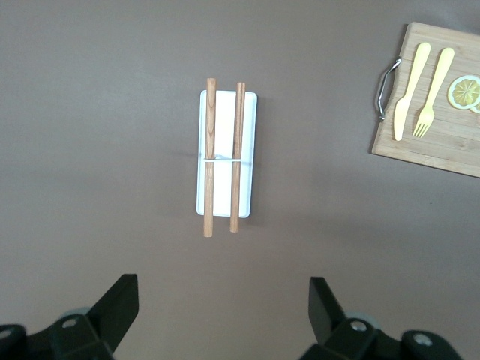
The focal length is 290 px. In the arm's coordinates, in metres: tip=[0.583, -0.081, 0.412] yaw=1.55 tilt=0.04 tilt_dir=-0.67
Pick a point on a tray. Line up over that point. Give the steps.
Tray: at (250, 150)
Going straight down, the gripper lands at: (241, 197)
Offset right in the image ≈ 0.017 m
Offset up in the image ≈ 0.076 m
Image right, in the arm's axes = (cos(yaw), sin(yaw)) = (cos(1.55), sin(1.55)) = (0.021, 1.000)
Image up, in the arm's axes = (-sin(yaw), cos(yaw)) = (-1.000, 0.021)
Move = offset right × image right + offset up × image up = 0.017 × (0.021, 1.000) + 0.076 × (-1.000, 0.021) = (-0.076, 0.019) m
Target = tip + move = (0.583, -0.081) + (-0.076, 0.019) = (0.507, -0.062) m
Length of the move = √((-0.076)² + 0.019²) = 0.078 m
Lined up already (within 0.02 m)? 0.078 ≥ 0.02, so no
